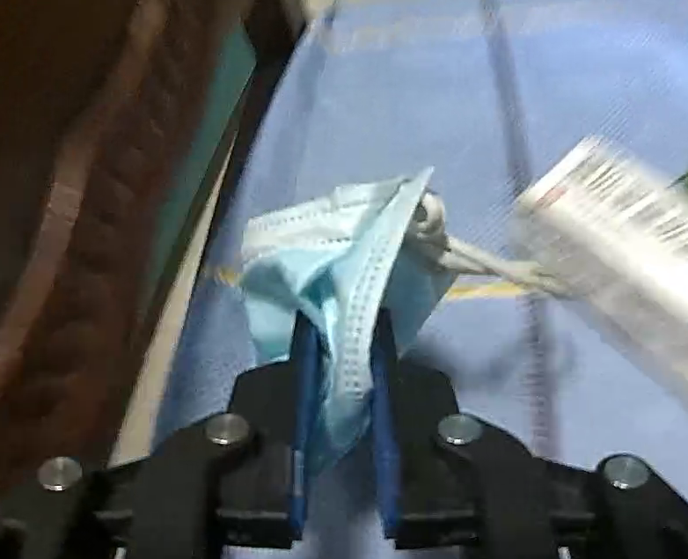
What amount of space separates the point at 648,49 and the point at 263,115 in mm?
201

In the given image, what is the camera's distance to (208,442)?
7.7cm

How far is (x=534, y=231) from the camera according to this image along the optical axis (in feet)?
0.61

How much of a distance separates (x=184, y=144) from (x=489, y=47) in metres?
0.17

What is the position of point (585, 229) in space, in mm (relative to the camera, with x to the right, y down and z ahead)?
(81, -15, 168)

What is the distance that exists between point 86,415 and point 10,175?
59mm

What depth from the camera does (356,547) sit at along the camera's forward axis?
156 millimetres

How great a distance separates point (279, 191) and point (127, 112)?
0.09m

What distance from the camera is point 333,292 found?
108 mm

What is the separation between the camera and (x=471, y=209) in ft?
0.68

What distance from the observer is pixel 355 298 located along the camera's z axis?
0.10 meters

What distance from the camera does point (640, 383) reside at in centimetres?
15.9

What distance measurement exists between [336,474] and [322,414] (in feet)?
0.24

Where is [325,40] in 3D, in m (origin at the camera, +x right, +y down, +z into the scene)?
(-0.010, -0.131, 0.279)

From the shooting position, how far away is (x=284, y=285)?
0.11 meters

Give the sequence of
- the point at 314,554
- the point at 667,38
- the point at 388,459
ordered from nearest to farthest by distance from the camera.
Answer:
the point at 388,459, the point at 314,554, the point at 667,38

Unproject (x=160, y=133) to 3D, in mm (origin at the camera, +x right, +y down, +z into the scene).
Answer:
(-56, -43, 154)

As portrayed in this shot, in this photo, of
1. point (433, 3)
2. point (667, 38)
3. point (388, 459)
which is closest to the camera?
point (388, 459)

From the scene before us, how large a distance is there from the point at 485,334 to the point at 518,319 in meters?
0.01

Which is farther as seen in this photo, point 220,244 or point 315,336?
point 220,244

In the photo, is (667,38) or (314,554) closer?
(314,554)

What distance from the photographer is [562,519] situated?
67mm

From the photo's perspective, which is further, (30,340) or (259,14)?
(259,14)
